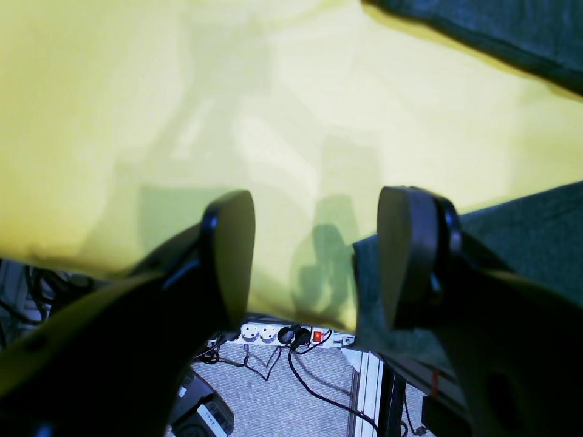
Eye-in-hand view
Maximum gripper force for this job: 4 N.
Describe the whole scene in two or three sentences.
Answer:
A pale yellow surface fills much of the view, with dark blue-green fabric lying on it at the right and hanging over its edge. Two dark, blurry gripper fingers reach in from the bottom. Below the edge, a white power strip and dark cables can be seen above a grey speckled floor.
What is the direct line distance between the point at <563, 261> and the white power strip at <267, 332>? Use centimeters. Roughly is fine. Tell me briefly.
Answer:
Estimated: 69 cm.
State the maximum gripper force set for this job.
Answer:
4 N
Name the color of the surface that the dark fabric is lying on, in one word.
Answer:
Yellow
How far from the point at <520, 240> is the point at <267, 185>? Use centimeters. Roughly is fine. Tell me briefly.
Answer:
It's about 14 cm.
Checking: how far is the point at <520, 240> from my camera right now? Use centimeters. Roughly is fine. Tell me briefly.
Answer:
I'd estimate 17 cm.
